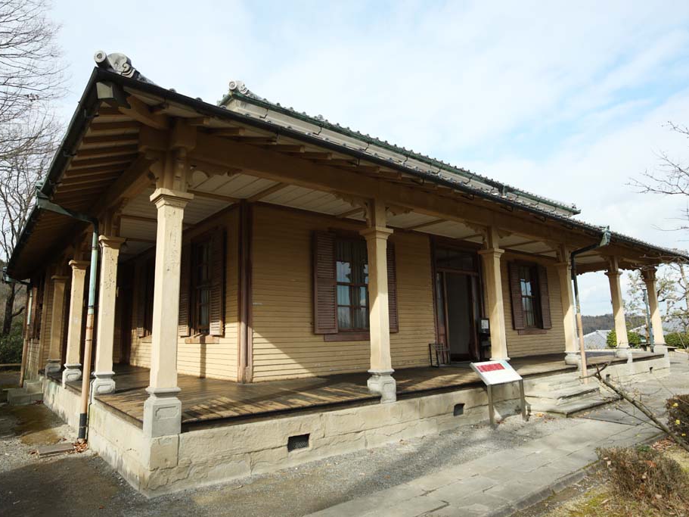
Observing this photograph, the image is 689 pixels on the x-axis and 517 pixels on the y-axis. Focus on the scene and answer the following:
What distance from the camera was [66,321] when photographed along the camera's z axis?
1176 cm

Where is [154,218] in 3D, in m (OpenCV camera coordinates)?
(-3.00, -0.64, 7.19)

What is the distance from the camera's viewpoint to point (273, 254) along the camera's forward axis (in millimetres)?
6898

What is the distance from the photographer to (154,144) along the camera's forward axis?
13.7 ft

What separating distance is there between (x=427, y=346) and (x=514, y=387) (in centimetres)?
195

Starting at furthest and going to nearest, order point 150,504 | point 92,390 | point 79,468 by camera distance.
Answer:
point 92,390, point 79,468, point 150,504

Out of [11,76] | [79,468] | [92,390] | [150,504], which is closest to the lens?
[150,504]

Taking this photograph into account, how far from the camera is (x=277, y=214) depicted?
7.01m

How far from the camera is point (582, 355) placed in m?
8.36

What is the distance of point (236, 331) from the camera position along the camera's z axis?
21.4 ft

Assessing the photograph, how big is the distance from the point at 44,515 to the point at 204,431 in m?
1.34

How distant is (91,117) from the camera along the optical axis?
3.64 meters

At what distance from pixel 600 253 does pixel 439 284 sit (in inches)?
159

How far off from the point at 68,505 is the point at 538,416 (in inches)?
236

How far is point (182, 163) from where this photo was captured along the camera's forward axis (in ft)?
14.1

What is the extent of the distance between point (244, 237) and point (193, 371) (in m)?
2.62

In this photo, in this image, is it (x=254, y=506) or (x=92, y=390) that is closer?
(x=254, y=506)

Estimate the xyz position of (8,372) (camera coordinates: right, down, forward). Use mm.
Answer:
(-12736, 4325, 17065)

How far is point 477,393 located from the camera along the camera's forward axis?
21.8 feet

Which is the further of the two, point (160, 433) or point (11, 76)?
point (11, 76)

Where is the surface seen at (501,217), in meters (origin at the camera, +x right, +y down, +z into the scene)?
(2.66, -0.69, 7.89)

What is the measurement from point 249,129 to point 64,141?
1.69 m

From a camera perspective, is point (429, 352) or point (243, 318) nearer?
point (243, 318)
